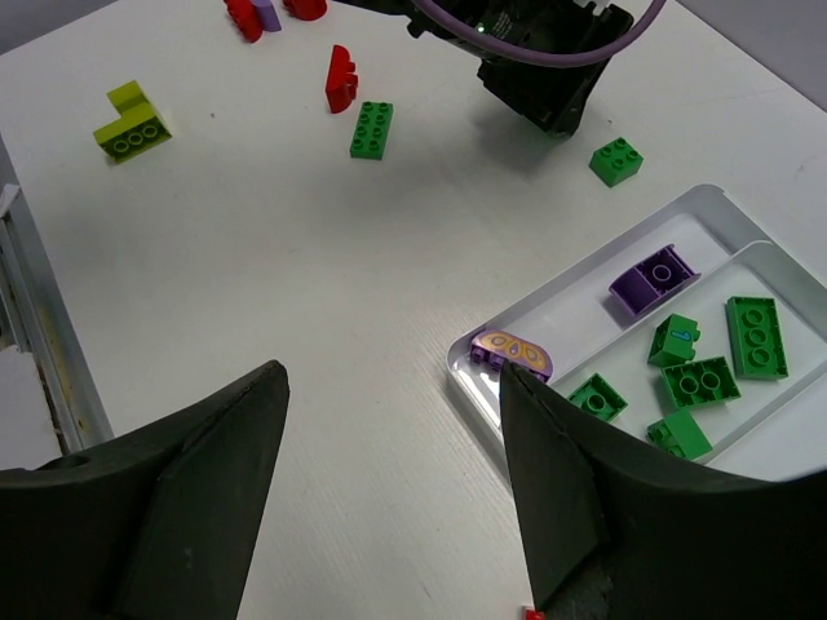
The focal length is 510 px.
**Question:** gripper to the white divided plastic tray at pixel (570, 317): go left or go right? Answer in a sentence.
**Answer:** It's right for the white divided plastic tray.

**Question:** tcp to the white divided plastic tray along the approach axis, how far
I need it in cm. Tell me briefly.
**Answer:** Roughly 18.3 cm ahead of the tips.

